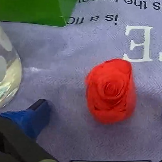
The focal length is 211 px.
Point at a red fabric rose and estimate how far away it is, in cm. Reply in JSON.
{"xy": [110, 91], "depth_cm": 12.6}
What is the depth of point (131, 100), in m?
0.13
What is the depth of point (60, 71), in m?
0.16
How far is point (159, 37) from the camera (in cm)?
18.4
